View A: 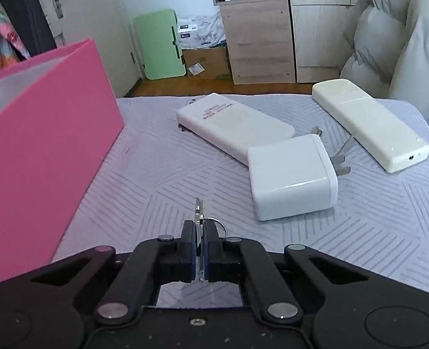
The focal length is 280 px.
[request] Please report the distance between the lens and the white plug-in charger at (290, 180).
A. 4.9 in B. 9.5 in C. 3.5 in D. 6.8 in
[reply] D.
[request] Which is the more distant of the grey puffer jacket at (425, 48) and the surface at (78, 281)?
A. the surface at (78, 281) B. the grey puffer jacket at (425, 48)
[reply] B.
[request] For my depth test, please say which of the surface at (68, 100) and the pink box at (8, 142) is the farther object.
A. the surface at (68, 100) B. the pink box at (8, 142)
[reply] A.
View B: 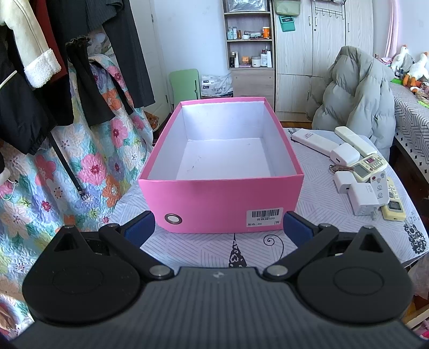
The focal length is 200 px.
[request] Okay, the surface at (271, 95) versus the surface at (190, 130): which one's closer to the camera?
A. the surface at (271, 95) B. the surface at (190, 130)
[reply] B.
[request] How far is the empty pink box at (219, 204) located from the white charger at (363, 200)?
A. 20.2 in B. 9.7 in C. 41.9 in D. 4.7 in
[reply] B.
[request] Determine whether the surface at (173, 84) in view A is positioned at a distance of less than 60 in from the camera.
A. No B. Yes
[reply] A.
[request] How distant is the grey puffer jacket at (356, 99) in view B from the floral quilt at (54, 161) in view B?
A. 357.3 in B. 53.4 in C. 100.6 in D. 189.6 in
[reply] B.
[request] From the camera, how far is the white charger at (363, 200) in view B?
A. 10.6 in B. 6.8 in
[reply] A.
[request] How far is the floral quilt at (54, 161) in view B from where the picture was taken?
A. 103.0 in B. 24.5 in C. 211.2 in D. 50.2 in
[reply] B.
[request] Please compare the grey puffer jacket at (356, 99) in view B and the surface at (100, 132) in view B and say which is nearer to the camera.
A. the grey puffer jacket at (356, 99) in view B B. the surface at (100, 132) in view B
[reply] A.
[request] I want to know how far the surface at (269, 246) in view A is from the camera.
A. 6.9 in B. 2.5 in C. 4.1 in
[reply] A.
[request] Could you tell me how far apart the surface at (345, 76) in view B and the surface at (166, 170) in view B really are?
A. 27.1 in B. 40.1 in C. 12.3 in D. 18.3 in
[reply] B.
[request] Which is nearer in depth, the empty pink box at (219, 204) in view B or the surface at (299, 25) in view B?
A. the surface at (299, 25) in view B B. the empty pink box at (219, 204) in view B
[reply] B.
